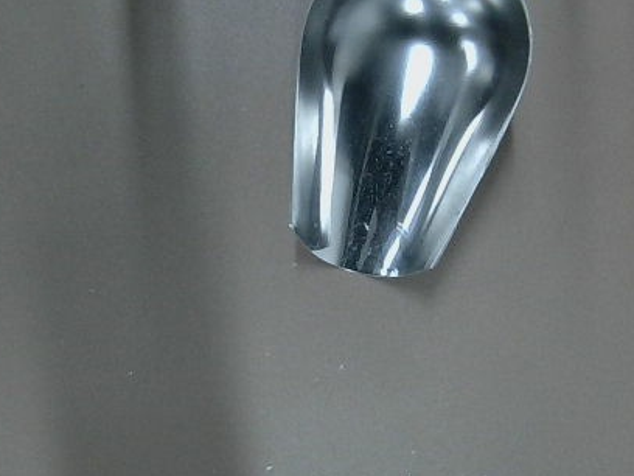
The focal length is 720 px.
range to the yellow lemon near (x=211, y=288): yellow lemon not found
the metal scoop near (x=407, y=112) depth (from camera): 12.4 inches
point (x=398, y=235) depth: 12.6 inches
